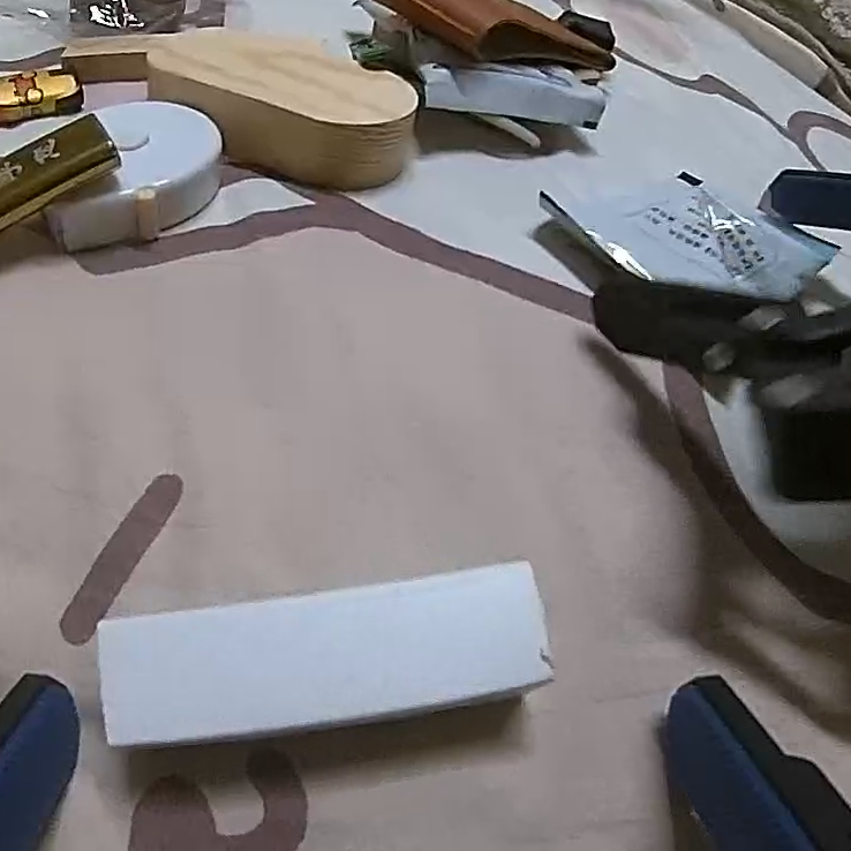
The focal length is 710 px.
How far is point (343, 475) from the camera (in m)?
0.134
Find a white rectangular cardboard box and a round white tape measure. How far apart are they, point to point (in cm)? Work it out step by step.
White rectangular cardboard box: pixel (322, 656), depth ≈ 9.6 cm
Round white tape measure: pixel (153, 170), depth ≈ 16.5 cm
Offset across the image ≈ 11.6 cm
Depth offset = 16.5 - 9.6 = 6.9 cm
Total distance = √(offset across the image² + depth offset²) = √(11.6² + 6.9²) = 13.5 cm
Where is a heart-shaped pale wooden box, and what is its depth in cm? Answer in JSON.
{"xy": [292, 106], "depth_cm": 17.4}
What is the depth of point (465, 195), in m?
0.193
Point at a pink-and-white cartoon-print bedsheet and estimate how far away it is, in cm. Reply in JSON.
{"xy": [375, 407], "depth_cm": 14.4}
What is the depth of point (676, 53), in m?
0.291
